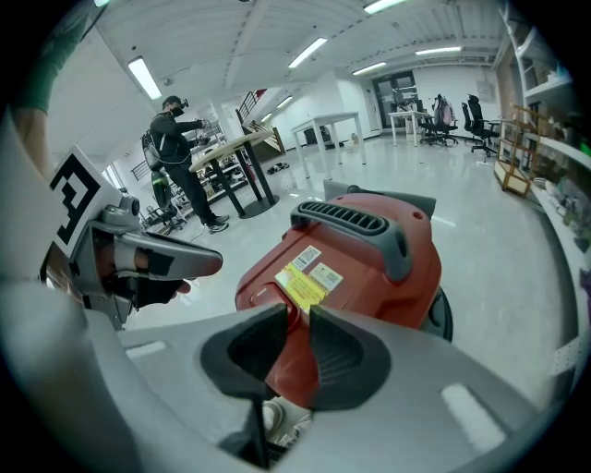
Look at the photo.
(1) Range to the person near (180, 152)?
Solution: 102.2 centimetres
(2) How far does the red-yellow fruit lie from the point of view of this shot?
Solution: not found
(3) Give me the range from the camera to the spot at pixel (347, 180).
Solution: 148.3 centimetres
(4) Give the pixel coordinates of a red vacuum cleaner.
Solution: (369, 269)
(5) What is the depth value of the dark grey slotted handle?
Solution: 11.3 centimetres
